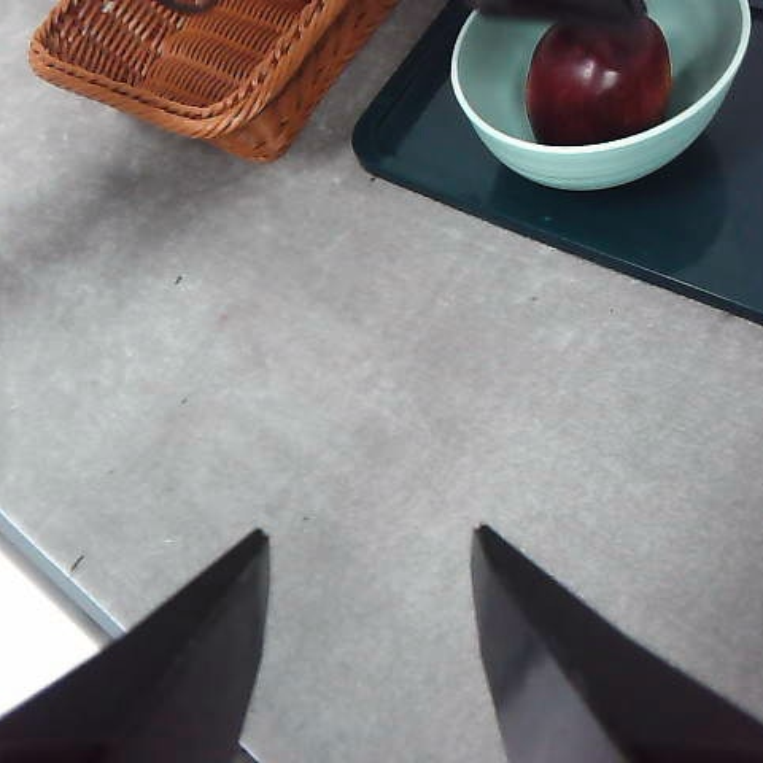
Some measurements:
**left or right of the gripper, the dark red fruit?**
right

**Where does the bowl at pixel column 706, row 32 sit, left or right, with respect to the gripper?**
right

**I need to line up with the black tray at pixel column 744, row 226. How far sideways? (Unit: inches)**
6.3 inches right

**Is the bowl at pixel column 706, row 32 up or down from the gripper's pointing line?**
up

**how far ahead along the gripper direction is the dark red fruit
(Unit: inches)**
8.5 inches

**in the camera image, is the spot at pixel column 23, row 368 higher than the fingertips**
yes

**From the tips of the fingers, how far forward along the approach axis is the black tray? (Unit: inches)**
8.1 inches

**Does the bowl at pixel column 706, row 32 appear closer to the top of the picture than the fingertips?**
yes

